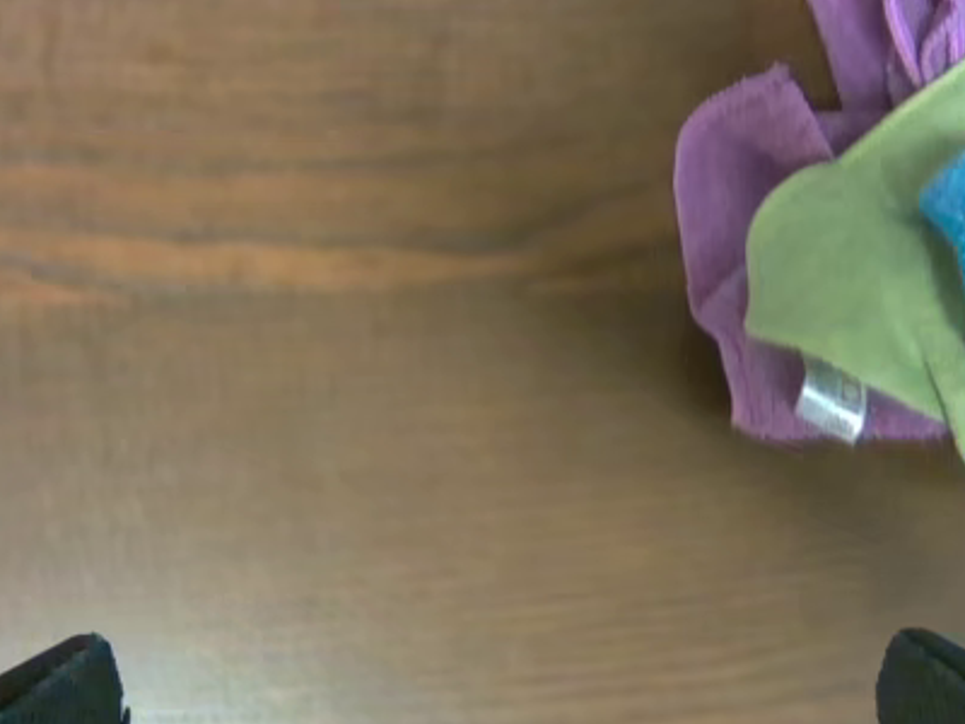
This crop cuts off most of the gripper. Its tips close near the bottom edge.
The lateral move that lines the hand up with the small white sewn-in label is 11.3 centimeters right.
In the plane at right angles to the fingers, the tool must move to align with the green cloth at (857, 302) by 11.1 centimeters right and 0.2 centimeters up.
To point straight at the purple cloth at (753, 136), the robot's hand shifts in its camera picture up.
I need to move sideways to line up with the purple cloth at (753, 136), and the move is 8.9 centimeters right.
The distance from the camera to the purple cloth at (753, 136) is 26.4 centimeters.
